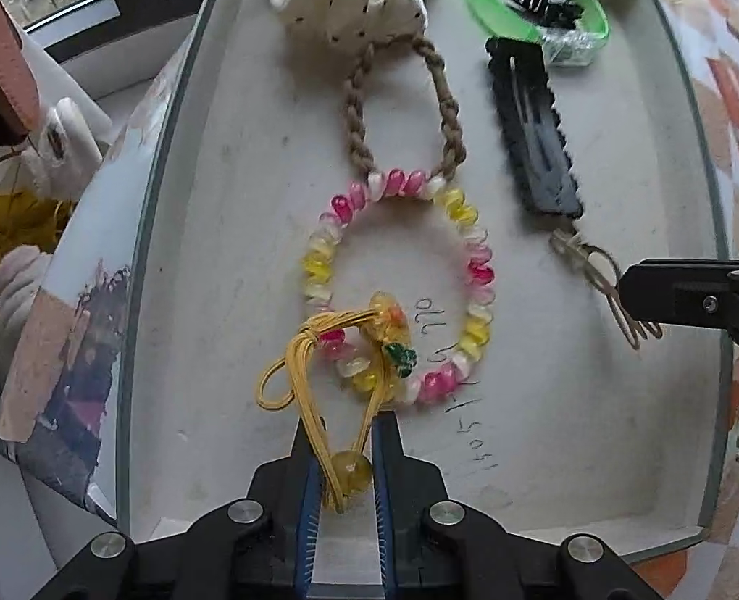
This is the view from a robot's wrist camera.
What is the direct line distance between the shallow white tray near column 172, row 221 and the black snap clip near column 533, row 135 (mm)? A rough figure will do. Answer in a sentence. Measured point to point, the shallow white tray near column 172, row 221 and the black snap clip near column 533, row 135 are 135 mm apart.
Quick one: the shallow white tray near column 172, row 221 nearer the lens than the black snap clip near column 533, row 135? Yes
I want to know how far the thin metal hair clip near column 598, row 266 is from the camera. Answer in mm. A rough figure will do. Answer in a sentence. The distance between the lens and the thin metal hair clip near column 598, row 266 is 162 mm.
Is the spot at column 383, row 389 nearer the camera than the spot at column 614, row 43, or is it the reverse? Answer in a sentence. Looking at the spot at column 383, row 389 and the spot at column 614, row 43, the camera sits closer to the spot at column 383, row 389.
Say the depth of the spot at column 652, row 45. Answer in mm. A rough figure will do. Answer in a sentence. The spot at column 652, row 45 lies at roughly 175 mm from the camera.
